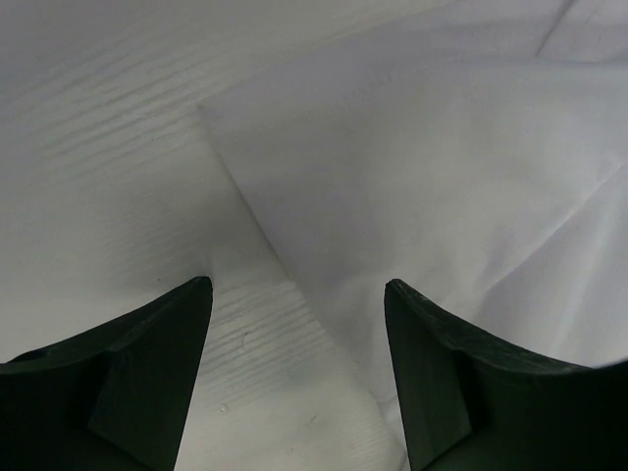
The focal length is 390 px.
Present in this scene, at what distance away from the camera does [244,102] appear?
12.9 centimetres

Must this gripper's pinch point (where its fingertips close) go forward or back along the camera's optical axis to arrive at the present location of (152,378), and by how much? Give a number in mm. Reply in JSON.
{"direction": "back", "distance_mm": 54}

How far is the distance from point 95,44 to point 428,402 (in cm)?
14.0

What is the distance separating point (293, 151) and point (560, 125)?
10.5 cm

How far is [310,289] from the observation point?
0.517 ft

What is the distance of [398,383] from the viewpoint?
0.12 meters

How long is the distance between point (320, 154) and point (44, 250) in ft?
0.34

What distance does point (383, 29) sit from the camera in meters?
0.13

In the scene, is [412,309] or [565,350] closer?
[412,309]

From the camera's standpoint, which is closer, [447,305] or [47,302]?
[47,302]

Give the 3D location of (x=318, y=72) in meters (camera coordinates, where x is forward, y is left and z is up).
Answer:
(0.129, -0.003, 0.057)

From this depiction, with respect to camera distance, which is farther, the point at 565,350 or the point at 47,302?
the point at 565,350

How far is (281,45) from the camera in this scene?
0.12 m

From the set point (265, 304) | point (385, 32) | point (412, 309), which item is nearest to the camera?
point (412, 309)

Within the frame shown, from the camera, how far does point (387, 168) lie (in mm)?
144

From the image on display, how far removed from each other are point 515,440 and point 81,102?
144 mm

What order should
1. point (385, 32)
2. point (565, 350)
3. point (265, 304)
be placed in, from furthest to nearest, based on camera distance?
point (565, 350) > point (265, 304) > point (385, 32)

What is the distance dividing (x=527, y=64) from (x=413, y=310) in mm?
102

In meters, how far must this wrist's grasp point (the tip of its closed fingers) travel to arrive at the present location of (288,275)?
0.006

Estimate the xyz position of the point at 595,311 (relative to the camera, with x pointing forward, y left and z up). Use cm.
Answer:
(18.4, -13.9, -3.4)

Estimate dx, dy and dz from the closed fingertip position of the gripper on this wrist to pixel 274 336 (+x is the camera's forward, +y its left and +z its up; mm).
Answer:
(13, 10, -23)

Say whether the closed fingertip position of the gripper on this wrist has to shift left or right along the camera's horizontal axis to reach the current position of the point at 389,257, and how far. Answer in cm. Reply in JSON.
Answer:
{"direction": "right", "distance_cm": 3.8}

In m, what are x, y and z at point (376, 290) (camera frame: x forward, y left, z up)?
(0.162, -0.028, -0.021)

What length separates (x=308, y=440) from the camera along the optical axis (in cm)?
18.7

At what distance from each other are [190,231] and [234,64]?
6.0 cm

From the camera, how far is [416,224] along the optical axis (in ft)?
0.51

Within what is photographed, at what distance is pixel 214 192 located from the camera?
13.8cm
